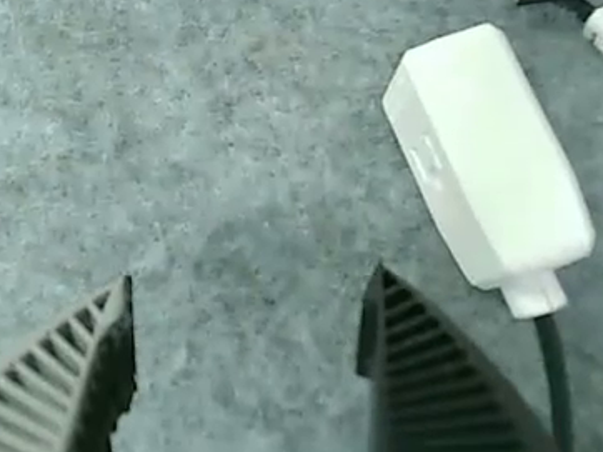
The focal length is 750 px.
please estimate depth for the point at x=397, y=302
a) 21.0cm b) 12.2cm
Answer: b
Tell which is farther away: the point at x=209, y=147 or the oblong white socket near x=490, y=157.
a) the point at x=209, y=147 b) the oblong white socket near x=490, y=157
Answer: a
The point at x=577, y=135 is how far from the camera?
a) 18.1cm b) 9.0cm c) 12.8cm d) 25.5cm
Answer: a
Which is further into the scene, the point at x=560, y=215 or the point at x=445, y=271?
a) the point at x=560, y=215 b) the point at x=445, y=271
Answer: b
